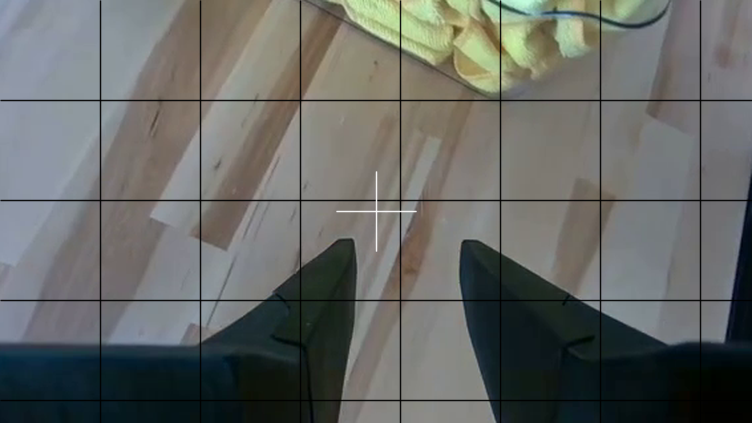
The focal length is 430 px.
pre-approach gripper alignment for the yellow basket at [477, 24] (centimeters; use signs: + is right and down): (4, -6)
